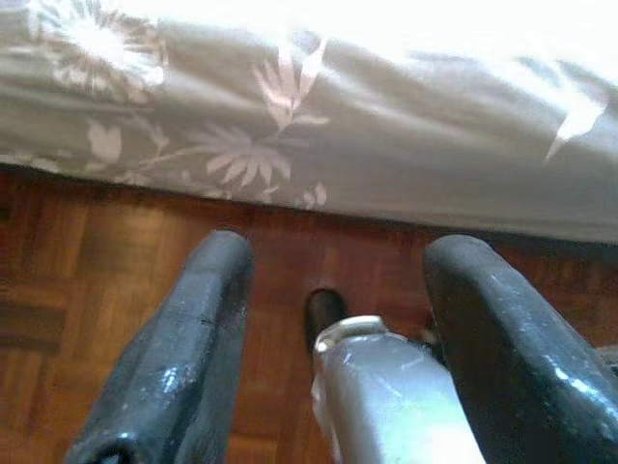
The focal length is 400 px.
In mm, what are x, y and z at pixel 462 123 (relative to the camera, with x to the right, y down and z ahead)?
(100, -70, 251)

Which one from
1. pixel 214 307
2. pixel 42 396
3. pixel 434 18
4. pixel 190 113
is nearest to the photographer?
pixel 214 307

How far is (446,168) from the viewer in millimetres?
279

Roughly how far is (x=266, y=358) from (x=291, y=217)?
0.237 m

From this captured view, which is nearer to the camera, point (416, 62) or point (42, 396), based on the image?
point (416, 62)

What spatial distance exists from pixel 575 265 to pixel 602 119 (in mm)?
526

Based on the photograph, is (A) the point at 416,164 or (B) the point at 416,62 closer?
(B) the point at 416,62

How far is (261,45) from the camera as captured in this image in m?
0.238

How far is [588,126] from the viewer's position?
0.245 metres

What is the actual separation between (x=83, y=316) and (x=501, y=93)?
0.668 m

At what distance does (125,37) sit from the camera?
244 mm

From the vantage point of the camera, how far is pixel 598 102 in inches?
9.42

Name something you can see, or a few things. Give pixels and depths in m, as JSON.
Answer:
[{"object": "wooden floor", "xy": [87, 262], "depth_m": 0.647}]

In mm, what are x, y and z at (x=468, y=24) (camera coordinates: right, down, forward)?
(98, -126, 233)

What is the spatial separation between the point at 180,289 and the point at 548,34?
0.887 ft

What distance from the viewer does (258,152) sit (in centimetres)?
30.5

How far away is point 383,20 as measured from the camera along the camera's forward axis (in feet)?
0.765

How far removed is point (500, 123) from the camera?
249mm
